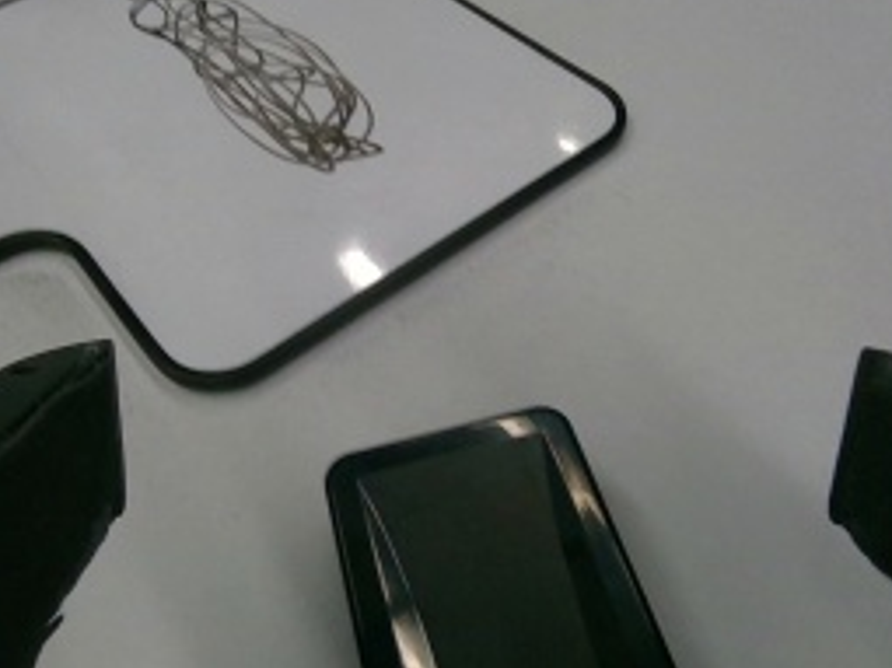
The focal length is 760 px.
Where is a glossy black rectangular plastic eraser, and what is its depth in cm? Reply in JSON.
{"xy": [508, 634], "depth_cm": 12.5}
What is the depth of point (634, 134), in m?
0.235
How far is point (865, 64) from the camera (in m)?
0.250
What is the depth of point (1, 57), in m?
0.271
